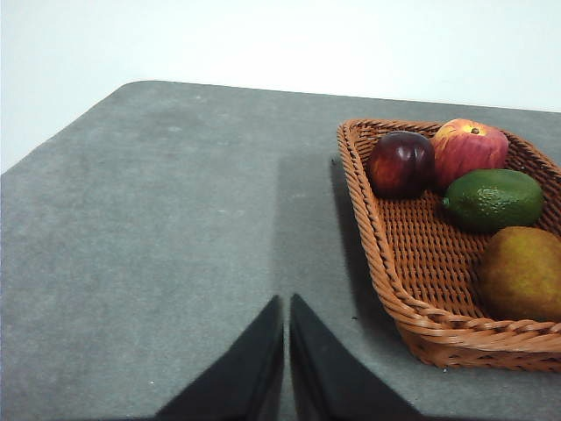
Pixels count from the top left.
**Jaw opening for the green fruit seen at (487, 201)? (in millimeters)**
52

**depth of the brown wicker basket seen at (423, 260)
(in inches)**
12.3

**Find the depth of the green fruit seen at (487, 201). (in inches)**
12.8

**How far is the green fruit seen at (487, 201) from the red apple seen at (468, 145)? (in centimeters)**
6.5

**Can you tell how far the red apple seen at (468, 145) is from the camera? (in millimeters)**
363

